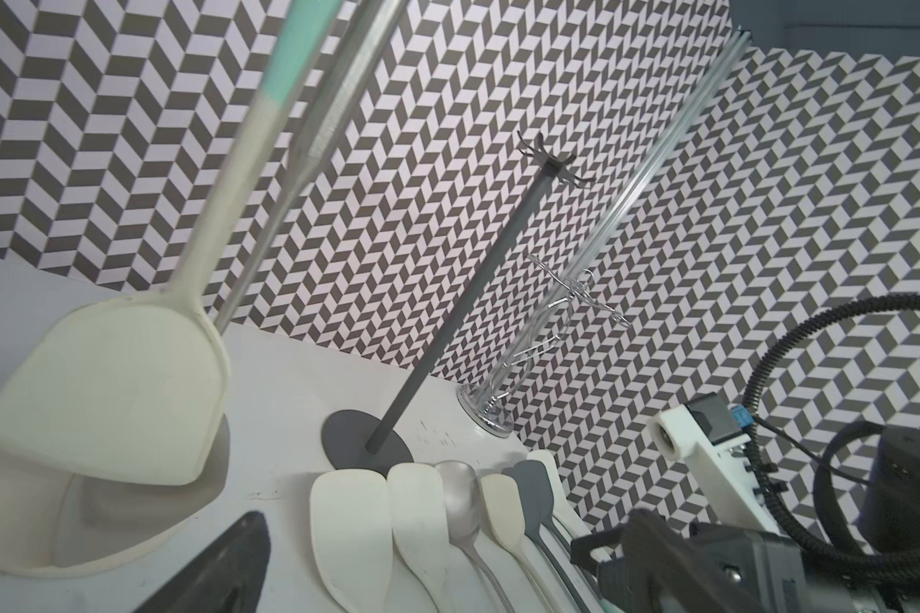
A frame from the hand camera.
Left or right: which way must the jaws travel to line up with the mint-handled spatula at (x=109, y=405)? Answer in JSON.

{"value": "left"}

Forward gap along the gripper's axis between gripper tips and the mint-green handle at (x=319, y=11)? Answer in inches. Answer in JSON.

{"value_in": 5.4}

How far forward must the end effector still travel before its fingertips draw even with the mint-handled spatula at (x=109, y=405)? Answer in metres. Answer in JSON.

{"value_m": 0.092}

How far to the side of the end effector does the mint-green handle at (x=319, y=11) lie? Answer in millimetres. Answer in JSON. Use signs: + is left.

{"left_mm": 49}

